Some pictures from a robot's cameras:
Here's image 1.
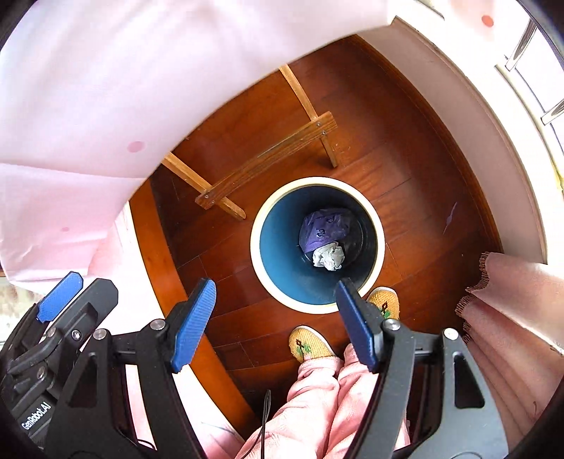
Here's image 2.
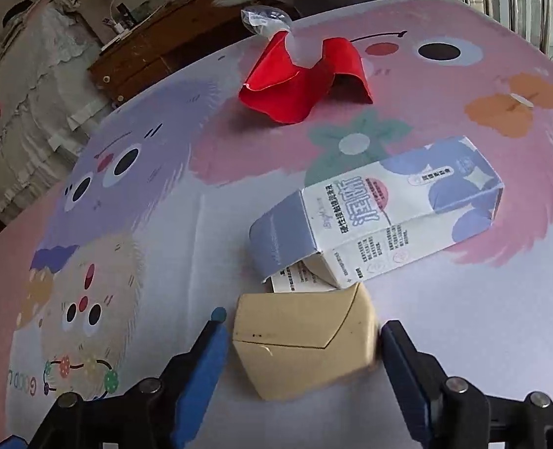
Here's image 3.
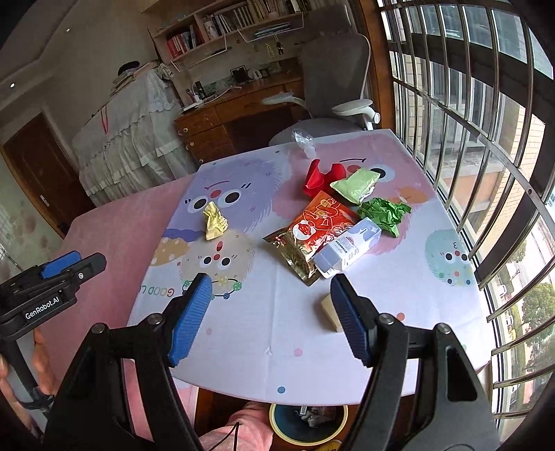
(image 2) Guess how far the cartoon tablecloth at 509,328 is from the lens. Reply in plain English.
From where the picture was taken, the cartoon tablecloth at 509,328 is about 9.8 cm away.
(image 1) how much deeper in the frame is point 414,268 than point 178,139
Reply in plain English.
Behind point 178,139, at a greater camera distance, sits point 414,268, by 40.0 cm.
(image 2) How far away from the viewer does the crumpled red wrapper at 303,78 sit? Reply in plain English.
Measured from the camera, the crumpled red wrapper at 303,78 is 23.4 cm away.
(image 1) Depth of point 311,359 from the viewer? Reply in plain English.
The camera's distance to point 311,359 comes out to 57.6 cm.
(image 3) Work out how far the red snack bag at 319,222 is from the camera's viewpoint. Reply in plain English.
The distance between the lens and the red snack bag at 319,222 is 37.4 cm.
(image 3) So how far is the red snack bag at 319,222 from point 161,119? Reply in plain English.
The 3D distance between the red snack bag at 319,222 and point 161,119 comes to 167.6 cm.
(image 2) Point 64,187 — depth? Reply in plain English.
The camera sees point 64,187 at a depth of 42.8 cm.
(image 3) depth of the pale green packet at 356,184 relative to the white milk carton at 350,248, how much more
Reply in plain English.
The front-to-back separation from the white milk carton at 350,248 back to the pale green packet at 356,184 is 9.9 cm.
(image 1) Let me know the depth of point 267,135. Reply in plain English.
Looking through the camera, point 267,135 is about 71.4 cm away.
